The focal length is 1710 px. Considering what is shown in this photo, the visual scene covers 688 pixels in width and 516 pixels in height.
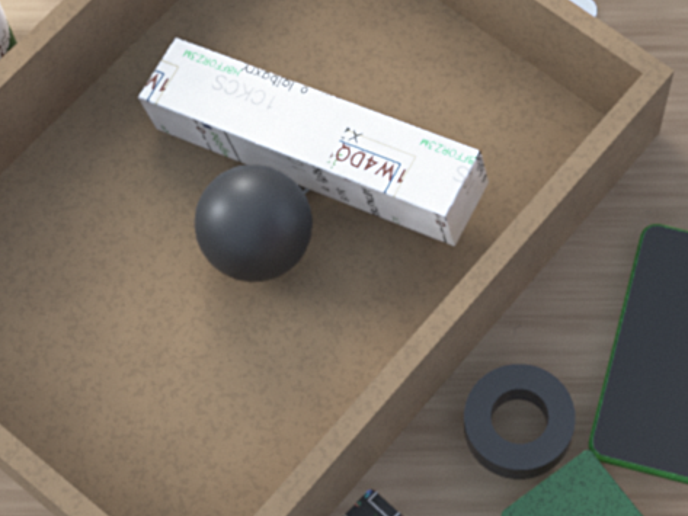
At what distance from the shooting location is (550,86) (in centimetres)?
103.7

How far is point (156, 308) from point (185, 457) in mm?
91

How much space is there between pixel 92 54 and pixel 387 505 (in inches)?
12.76

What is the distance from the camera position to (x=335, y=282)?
99.3 cm

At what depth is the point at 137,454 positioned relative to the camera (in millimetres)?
959

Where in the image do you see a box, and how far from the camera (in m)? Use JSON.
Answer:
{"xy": [316, 140], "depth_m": 0.970}

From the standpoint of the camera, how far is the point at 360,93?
1.042m

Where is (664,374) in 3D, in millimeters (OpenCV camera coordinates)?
(179, 65, 953)

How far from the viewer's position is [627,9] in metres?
1.059

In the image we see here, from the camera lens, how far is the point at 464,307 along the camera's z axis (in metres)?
0.905

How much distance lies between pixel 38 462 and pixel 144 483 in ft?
0.275

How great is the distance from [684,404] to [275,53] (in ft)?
1.084

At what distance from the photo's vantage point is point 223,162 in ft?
3.376

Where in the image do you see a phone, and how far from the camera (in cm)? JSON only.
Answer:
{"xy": [675, 355], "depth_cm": 95.7}

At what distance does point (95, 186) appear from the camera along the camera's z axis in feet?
3.370

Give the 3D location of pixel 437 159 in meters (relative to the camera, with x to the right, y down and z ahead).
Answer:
(0.052, -0.055, 0.950)
